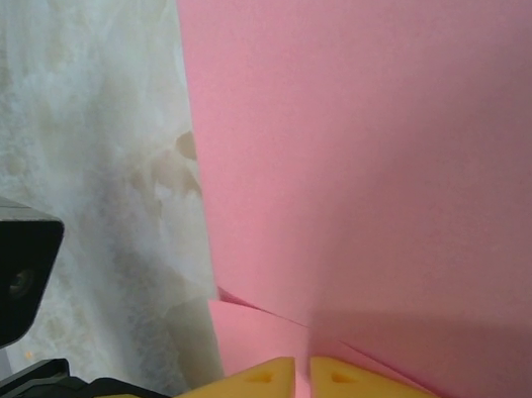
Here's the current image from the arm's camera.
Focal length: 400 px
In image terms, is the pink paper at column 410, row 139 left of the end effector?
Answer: nope
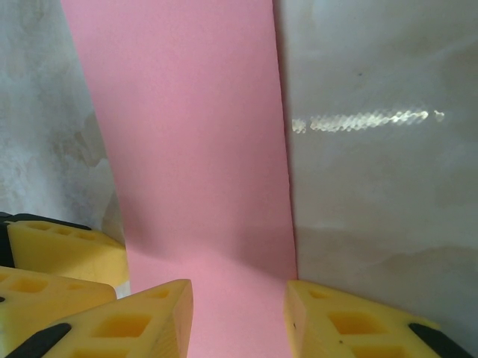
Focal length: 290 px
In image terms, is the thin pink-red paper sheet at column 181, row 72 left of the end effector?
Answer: yep
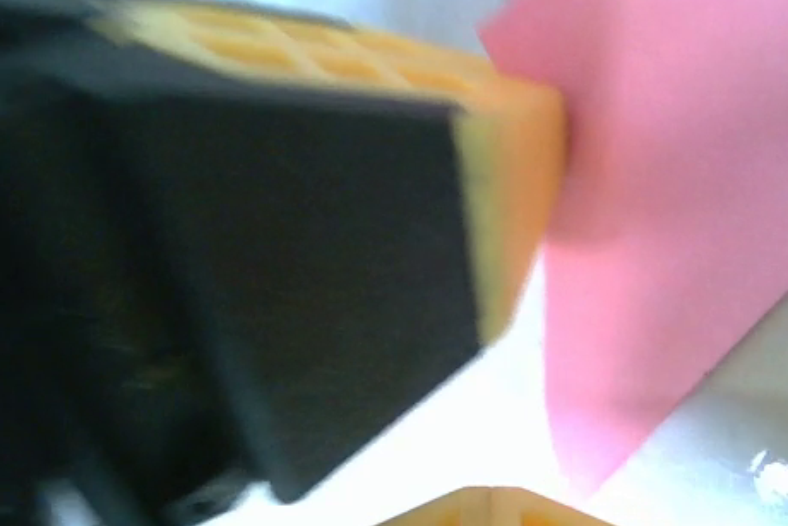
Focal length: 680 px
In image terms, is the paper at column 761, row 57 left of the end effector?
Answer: nope
